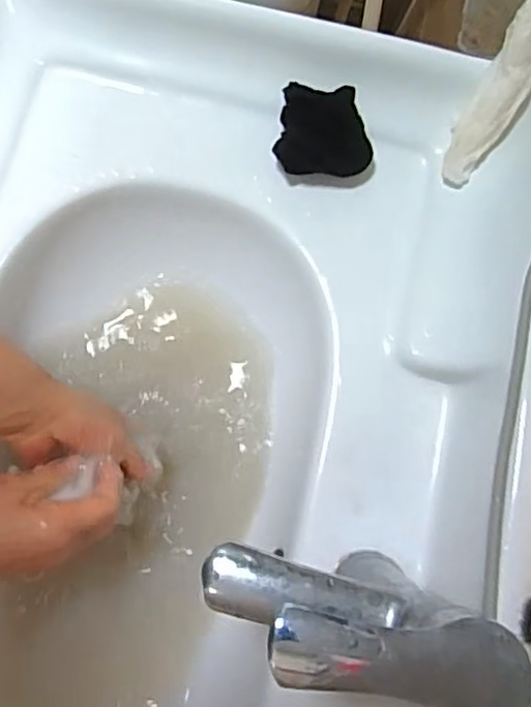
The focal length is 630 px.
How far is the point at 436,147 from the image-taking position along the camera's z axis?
0.52 m

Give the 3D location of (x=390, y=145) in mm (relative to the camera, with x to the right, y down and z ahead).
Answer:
(100, -172, 519)

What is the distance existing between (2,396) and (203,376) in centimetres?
20.0

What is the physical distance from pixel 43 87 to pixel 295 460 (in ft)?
1.22

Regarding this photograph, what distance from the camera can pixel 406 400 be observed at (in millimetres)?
497

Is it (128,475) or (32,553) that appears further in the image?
(128,475)

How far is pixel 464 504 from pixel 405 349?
11.6cm

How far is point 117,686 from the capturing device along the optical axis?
0.48 meters

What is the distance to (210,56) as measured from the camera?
19.36 inches

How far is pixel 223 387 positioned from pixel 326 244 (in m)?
0.15

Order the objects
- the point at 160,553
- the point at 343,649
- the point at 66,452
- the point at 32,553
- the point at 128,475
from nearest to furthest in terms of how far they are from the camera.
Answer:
the point at 343,649 → the point at 32,553 → the point at 66,452 → the point at 128,475 → the point at 160,553

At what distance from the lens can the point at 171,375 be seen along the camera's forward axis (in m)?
0.55

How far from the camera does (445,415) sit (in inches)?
19.24

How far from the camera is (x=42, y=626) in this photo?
0.49 m

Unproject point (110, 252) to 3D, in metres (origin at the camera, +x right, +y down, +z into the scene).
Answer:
(-0.135, -0.088, 0.525)

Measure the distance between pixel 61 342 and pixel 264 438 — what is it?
19.5 cm

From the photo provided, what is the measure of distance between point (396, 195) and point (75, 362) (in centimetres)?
30.7

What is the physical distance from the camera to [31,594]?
0.50m

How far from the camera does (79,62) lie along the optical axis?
1.597ft

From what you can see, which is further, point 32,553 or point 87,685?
point 87,685

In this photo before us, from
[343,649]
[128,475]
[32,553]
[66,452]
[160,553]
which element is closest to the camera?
[343,649]

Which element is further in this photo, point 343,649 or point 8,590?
point 8,590

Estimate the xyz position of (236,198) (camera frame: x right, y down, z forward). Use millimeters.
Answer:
(-25, -128, 505)
